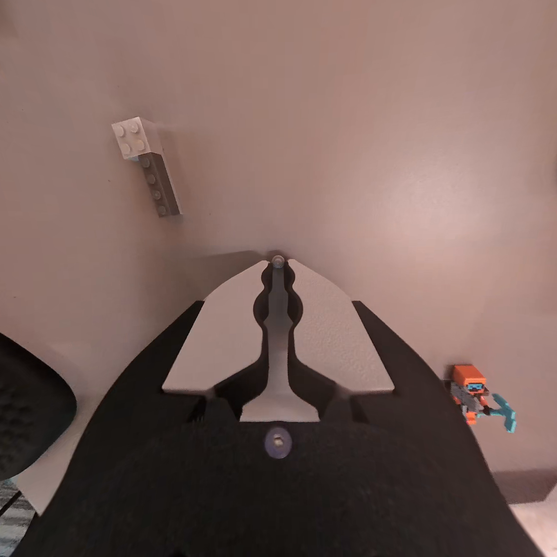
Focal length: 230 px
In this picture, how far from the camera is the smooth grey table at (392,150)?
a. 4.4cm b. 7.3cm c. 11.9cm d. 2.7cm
c.
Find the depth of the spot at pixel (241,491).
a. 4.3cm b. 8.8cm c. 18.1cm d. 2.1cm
a.
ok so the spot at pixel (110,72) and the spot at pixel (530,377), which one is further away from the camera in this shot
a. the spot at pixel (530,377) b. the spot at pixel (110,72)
a.
